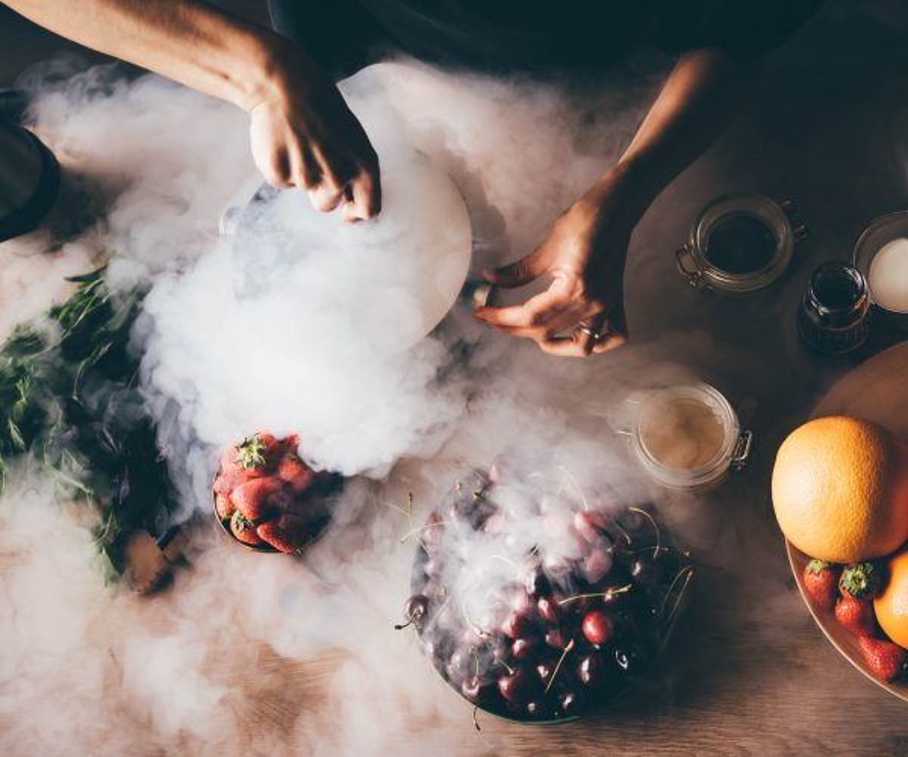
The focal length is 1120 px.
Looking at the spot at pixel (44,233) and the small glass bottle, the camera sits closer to the small glass bottle.
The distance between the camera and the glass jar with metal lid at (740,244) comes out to 0.91 m.
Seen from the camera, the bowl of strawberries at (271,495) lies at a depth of 0.90 m.
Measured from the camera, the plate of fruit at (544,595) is 0.86 m away.
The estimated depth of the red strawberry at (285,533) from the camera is 0.91 m.
